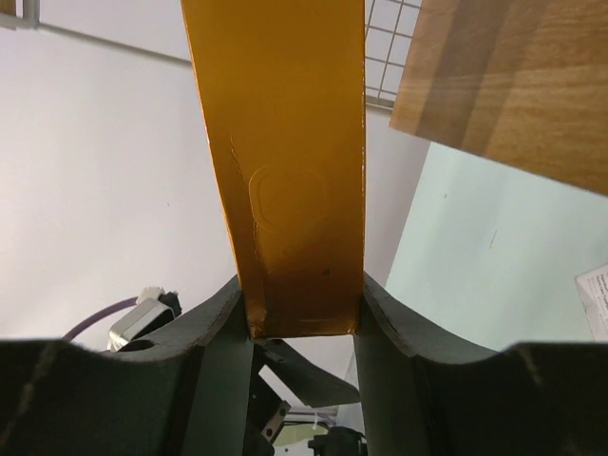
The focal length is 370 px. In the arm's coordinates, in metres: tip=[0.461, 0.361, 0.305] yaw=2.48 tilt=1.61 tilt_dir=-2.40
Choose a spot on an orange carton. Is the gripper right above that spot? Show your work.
Orange carton: pixel (286, 142)
Going straight down, the gripper lands: right of the picture
Error right in the picture ≈ 0.065 m (as if seen from straight overhead; perspective puts the point's pixel left of the landing spot)
Error up in the picture ≈ -0.018 m
Picture right, in the arm's axes = (cos(yaw), sin(yaw)) = (cos(2.48), sin(2.48)) = (-0.789, 0.614)
Picture up, in the arm's axes = (-sin(yaw), cos(yaw)) = (-0.614, -0.789)
Move = error right × picture right + error up × picture up = 0.065 × (-0.789, 0.614) + (-0.018) × (-0.614, -0.789) = (-0.040, 0.054) m
Target = tip + move = (0.461, 0.361) + (-0.040, 0.054) = (0.421, 0.415) m
Length of the move = √((-0.040)² + 0.054²) = 0.067 m
Lined up (within 0.02 m)? 0.067 ≥ 0.02, so no
